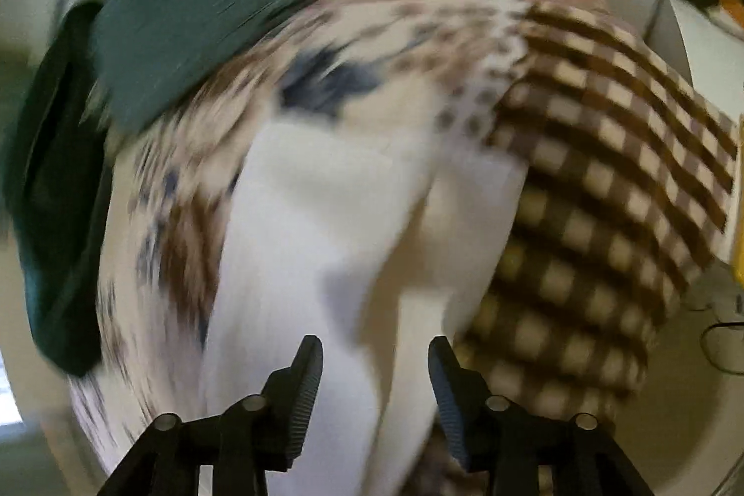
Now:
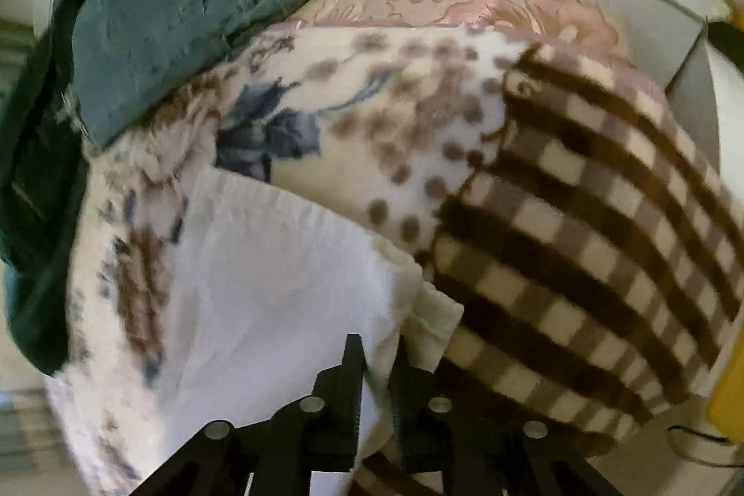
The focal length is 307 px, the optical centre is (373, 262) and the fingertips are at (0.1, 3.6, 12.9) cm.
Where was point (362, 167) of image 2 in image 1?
[423, 92]
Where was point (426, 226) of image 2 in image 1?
[484, 122]
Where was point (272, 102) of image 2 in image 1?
[327, 60]
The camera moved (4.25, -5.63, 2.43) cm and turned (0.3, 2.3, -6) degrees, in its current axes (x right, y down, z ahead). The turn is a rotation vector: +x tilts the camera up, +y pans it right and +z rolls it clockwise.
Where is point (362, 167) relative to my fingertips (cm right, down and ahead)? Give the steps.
In image 1: (423, 92)
Lens distortion: too large to triangulate
Depth by eye ≈ 15.1 cm
Right of the camera ≈ -0.5 cm
Down from the camera ≈ -4.9 cm
Offset = (right, down, depth) - fingertips = (-0.5, -4.9, 15.1) - (0.1, 3.6, 12.9) = (-0.6, -8.5, 2.2) cm
Would the fingertips close on that exact spot? no
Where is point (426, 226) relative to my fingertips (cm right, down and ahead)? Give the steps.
In image 1: (484, 122)
Lens distortion: too large to triangulate
Depth by eye ≈ 13.5 cm
Right of the camera = (x - centre x) * depth / focal length = (426 - 373) * 13.5 / 307 = 2.3 cm
Down from the camera = (y - centre y) * depth / focal length = (226 - 262) * 13.5 / 307 = -1.6 cm
Offset = (right, down, depth) - fingertips = (2.3, -1.6, 13.5) - (0.1, 3.6, 12.9) = (2.2, -5.2, 0.6) cm
Would the fingertips close on that exact spot? no
